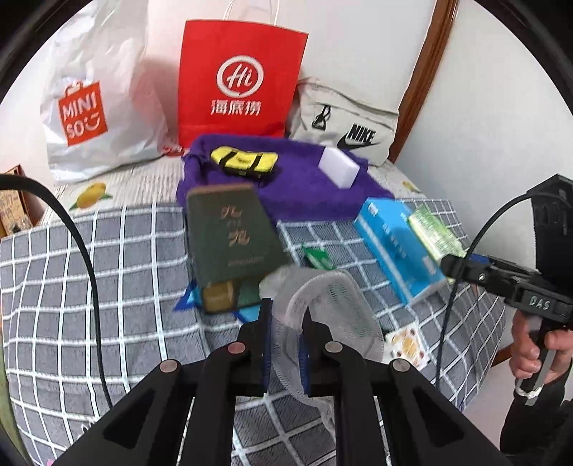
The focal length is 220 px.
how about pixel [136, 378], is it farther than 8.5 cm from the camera Yes
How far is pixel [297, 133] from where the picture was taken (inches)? I'd say 17.8 in.
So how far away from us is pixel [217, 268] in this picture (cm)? Looks like 16.5 cm.
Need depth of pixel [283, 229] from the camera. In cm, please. Around 29.3 cm.
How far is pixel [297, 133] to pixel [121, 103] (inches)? About 14.6 in apart.
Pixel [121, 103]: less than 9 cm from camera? No
